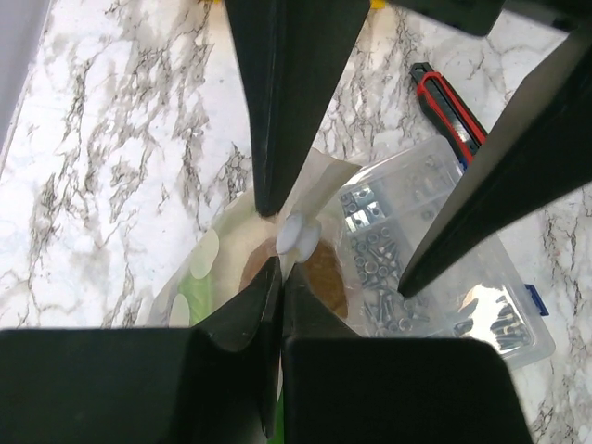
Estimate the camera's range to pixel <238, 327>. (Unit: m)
0.08 m
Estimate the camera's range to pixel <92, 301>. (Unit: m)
0.40 m
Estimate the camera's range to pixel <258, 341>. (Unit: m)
0.07 m
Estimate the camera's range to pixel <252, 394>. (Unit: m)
0.06 m
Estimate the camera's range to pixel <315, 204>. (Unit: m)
0.13 m
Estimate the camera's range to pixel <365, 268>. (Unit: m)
0.35 m
